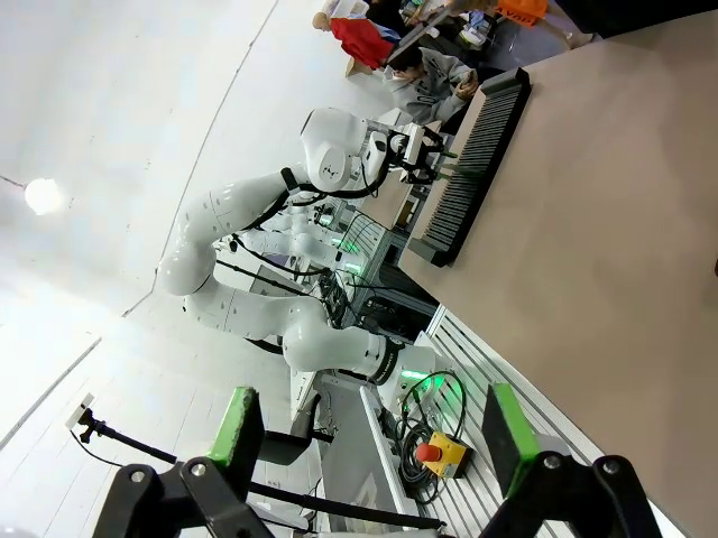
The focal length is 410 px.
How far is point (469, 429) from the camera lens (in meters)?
0.79

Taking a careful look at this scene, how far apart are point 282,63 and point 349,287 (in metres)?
3.78

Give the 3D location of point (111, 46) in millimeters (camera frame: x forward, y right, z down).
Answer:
(3905, -3220, -2997)

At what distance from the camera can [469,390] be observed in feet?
2.81

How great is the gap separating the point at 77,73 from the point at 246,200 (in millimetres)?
5219

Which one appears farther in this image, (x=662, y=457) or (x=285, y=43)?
(x=285, y=43)

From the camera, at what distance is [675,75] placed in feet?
1.23

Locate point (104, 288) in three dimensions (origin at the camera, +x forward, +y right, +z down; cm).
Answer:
(436.4, -319.8, 13.6)

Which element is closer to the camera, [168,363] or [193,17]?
[168,363]

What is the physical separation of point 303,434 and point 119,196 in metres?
3.92

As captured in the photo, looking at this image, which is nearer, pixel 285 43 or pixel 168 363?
pixel 168 363

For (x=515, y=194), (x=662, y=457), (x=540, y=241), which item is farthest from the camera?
(x=515, y=194)

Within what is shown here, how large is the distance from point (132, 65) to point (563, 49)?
4.81 metres

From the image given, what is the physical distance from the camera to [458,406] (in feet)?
2.85

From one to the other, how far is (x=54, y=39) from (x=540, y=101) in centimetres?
608.8

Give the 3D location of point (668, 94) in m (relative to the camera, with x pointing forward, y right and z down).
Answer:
(0.387, 0.413, -0.246)

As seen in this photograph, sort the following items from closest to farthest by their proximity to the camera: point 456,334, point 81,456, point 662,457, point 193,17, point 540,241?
point 662,457 → point 540,241 → point 456,334 → point 81,456 → point 193,17

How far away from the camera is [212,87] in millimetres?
4438

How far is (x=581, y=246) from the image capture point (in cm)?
49.3

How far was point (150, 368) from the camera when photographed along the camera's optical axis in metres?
3.54

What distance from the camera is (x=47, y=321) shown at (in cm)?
314.3

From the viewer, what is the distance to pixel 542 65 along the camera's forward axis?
0.74 m

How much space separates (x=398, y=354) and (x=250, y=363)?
4033 mm
